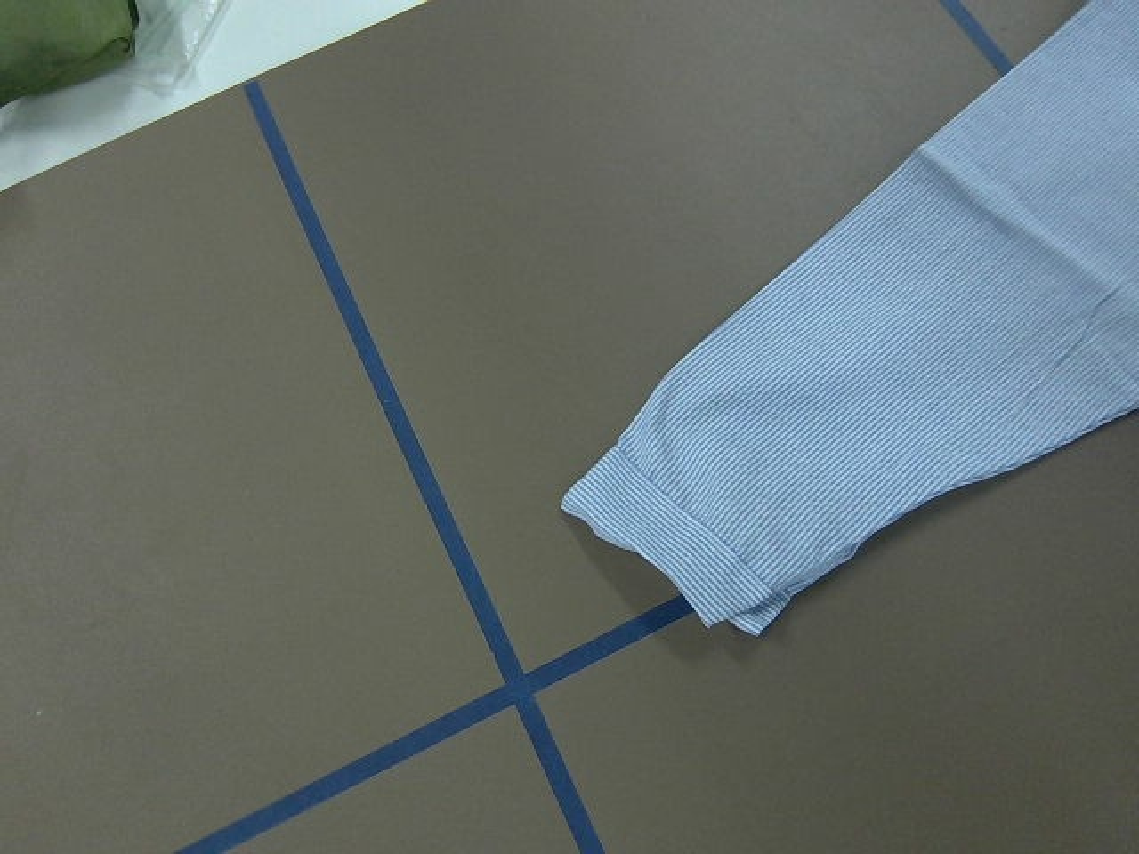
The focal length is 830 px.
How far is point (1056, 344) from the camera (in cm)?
42.7
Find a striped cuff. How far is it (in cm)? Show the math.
Location: (623, 506)
Opposite edges: (588, 475), (762, 627)
Size in the image = √((762 − 588)² + (627 − 475)²) = 231 px
True size ≈ 11.0 cm
Depth = focal length × true size / size in the image = 830 × 11.0 / 231 = 39.5 cm
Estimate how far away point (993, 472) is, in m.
0.407
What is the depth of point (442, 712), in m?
0.393
